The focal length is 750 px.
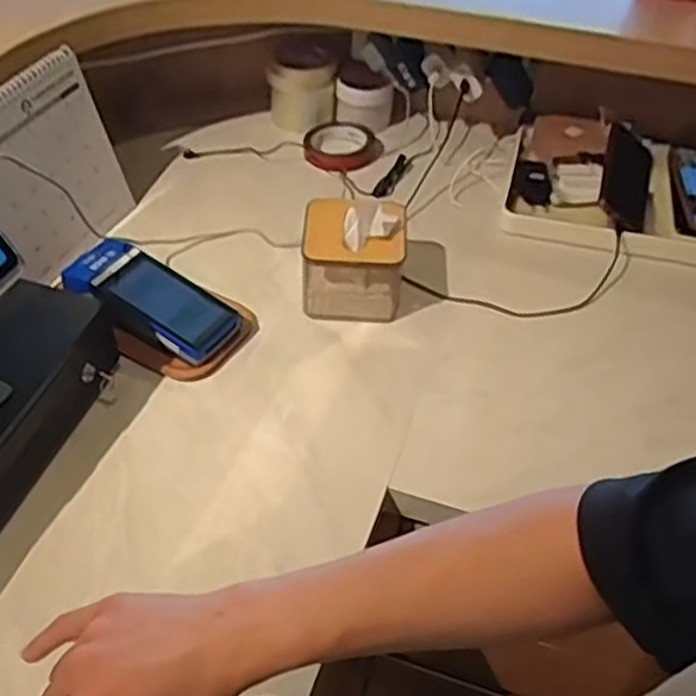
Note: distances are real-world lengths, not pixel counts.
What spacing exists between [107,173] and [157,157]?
0.135m

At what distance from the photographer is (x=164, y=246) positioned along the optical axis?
3.163ft

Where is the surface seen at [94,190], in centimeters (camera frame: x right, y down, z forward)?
(-32.1, -18.9, 97.3)

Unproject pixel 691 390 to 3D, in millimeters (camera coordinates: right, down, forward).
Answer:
(366, 54, 852)

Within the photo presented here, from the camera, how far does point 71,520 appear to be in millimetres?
679

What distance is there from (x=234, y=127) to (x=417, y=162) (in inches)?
10.56

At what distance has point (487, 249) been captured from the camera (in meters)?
1.012

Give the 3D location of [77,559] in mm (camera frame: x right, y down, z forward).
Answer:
(-250, 194, 650)

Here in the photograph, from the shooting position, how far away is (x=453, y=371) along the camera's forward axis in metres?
0.848

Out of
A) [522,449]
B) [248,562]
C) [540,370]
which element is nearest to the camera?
[248,562]

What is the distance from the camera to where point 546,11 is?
1.254m

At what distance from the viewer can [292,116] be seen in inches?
46.91

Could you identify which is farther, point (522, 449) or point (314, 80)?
point (314, 80)

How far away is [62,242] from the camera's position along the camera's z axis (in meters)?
0.908

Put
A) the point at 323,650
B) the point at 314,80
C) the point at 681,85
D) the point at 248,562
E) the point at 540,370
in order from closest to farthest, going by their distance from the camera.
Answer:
the point at 323,650
the point at 248,562
the point at 540,370
the point at 681,85
the point at 314,80

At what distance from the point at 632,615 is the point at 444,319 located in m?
0.529

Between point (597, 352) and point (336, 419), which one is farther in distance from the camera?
point (597, 352)

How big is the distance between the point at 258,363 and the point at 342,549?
25.5 centimetres

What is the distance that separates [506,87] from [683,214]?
0.922 ft

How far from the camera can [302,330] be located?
0.885 m

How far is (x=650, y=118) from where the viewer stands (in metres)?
1.071

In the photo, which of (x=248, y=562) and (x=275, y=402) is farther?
(x=275, y=402)

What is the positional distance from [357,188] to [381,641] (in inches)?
31.13
